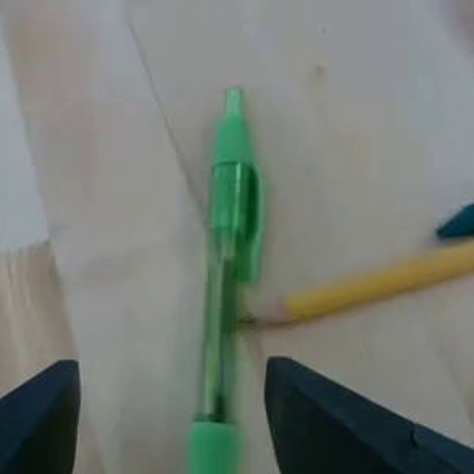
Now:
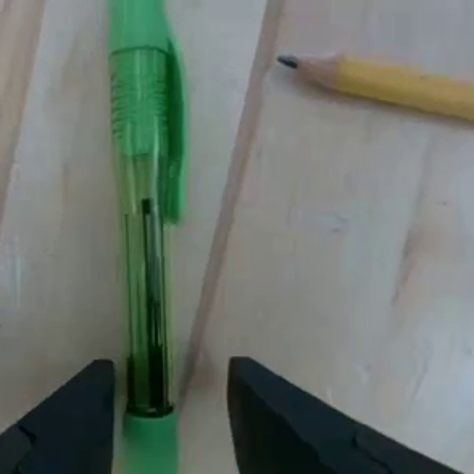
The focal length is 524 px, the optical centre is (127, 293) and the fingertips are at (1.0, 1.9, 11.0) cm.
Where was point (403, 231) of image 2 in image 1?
[460, 403]
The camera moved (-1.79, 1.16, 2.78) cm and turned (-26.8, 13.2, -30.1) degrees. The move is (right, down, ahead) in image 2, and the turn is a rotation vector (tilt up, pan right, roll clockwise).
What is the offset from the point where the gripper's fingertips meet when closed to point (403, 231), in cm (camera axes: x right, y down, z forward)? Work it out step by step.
In image 1: (460, 403)
Lens distortion: small
With the camera's turn undone = (460, 403) rotated by (26.8, -13.2, 30.1) degrees = (277, 269)
Parallax in x = 277 - 403 = -126 px
Pixels from centre = 277 - 127 = 150 px
Depth = (focal length * move right - pixels from centre * move ahead) / parallax = (524 * (-1.79) - 150 * 2.78) / (-126) = (-937.96 - 417) / (-126) = -1354.96 / (-126) = 10.8 cm
Right of the camera = (x - centre x) * depth / focal length = (403 - 127) * 10.8 / 524 = 5.7 cm
Down from the camera = (y - centre y) * depth / focal length = (231 - 293) * 10.8 / 524 = -1.3 cm
Offset = (right, down, depth) - fingertips = (5.7, -1.3, 10.8) - (1.0, 1.9, 11.0) = (4.7, -3.2, -0.2) cm
Between the fingers? no
